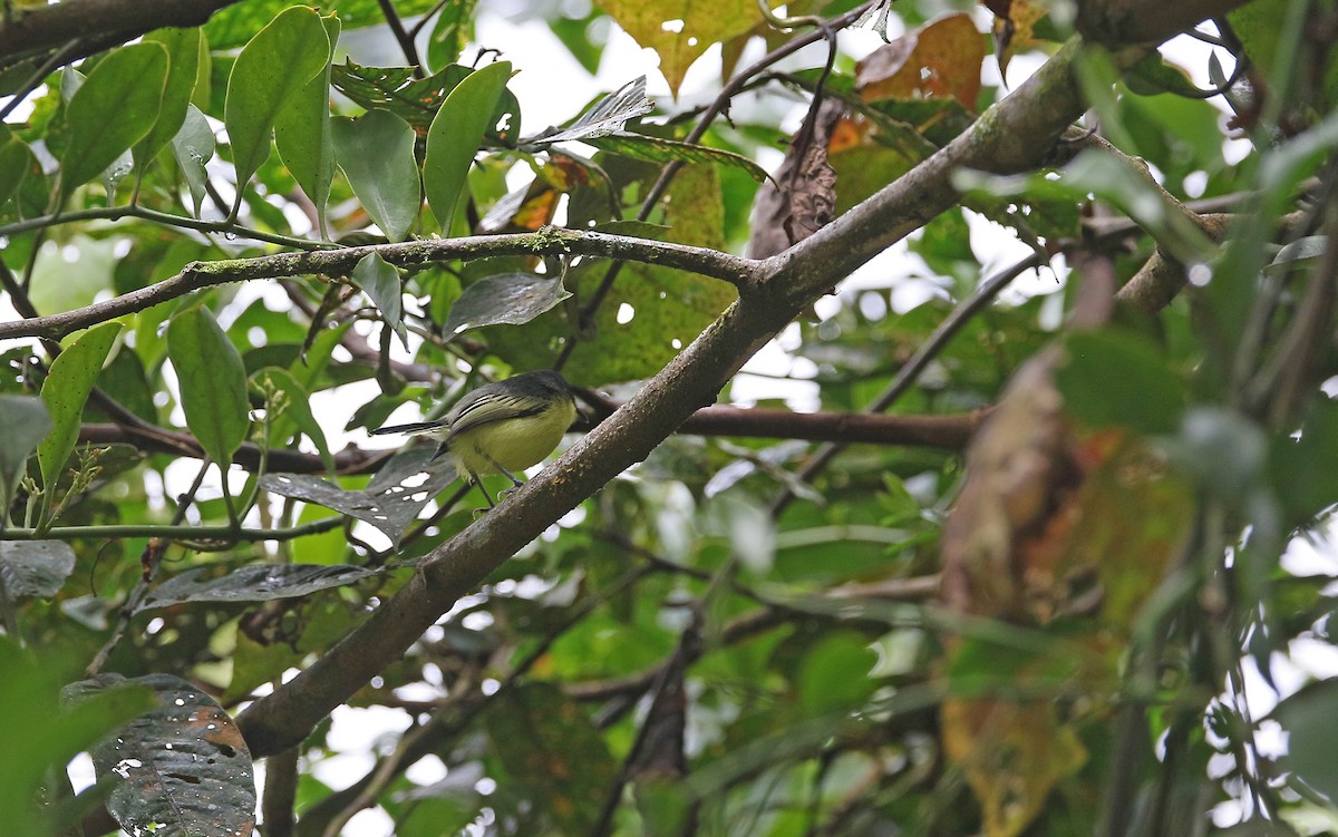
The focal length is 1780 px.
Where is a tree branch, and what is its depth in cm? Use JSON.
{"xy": [695, 427], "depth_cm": 81.6}
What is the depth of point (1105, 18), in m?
0.576
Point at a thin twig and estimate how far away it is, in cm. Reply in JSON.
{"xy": [915, 366], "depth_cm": 92.6}
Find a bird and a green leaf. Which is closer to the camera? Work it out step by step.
Bird: at (501, 426), depth ~ 91.8 cm
Green leaf: at (634, 297), depth ~ 83.0 cm
Comparison: 83.0 < 91.8
Closer to the camera: green leaf
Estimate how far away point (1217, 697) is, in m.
0.508
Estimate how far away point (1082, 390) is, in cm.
47.5
